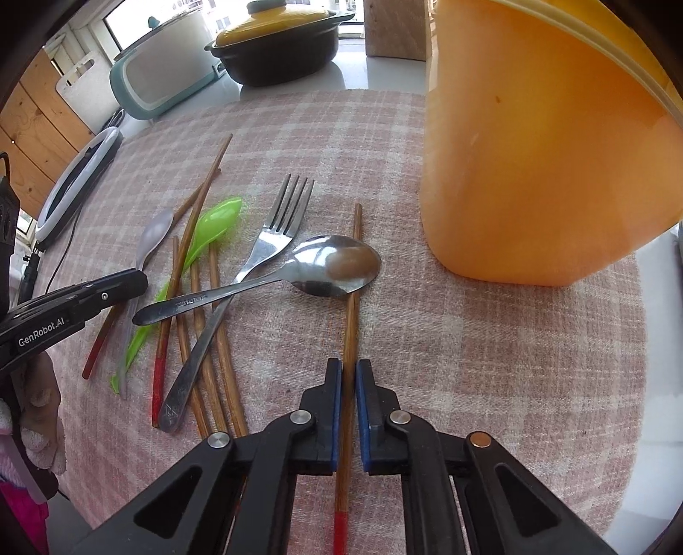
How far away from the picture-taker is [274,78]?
8.37 inches

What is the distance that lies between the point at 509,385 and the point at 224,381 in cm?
14.4

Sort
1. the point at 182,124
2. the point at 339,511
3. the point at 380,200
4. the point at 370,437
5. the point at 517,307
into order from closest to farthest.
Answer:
the point at 370,437, the point at 339,511, the point at 517,307, the point at 380,200, the point at 182,124

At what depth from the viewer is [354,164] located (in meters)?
0.160

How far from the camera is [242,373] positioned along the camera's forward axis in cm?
12.5

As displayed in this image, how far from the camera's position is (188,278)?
144 millimetres

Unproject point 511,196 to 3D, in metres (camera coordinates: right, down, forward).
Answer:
(0.049, -0.029, 0.062)

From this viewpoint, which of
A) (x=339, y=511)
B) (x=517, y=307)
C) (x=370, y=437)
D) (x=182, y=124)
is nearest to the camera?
(x=370, y=437)

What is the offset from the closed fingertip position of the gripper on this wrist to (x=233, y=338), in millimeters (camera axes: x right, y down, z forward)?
(-61, -13, 3)

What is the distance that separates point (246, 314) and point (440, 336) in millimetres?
100

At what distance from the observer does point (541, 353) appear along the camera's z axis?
0.359 feet

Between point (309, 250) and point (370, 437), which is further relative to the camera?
point (309, 250)

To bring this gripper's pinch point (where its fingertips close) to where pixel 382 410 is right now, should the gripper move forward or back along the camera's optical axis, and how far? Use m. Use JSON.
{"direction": "back", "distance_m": 0.047}

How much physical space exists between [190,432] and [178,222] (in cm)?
14.5

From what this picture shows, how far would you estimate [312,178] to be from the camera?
0.160m

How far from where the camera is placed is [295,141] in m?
0.175

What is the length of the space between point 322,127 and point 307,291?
14.2 cm

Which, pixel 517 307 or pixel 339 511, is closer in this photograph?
pixel 339 511

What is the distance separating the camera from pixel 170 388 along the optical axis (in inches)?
4.87

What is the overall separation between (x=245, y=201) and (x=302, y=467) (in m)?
0.158

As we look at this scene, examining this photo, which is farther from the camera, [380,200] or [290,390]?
[380,200]

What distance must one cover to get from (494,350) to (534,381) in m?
0.031

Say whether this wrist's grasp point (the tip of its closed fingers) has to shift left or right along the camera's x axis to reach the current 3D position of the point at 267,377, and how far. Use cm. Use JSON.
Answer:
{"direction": "left", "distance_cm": 4.0}

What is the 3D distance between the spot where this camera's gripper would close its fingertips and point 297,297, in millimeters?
44

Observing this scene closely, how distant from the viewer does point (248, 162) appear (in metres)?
0.174

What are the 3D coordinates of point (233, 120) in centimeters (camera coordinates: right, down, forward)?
(-11.0, -17.4, 20.1)

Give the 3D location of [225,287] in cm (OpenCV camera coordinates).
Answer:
(-6.4, -0.5, 13.1)
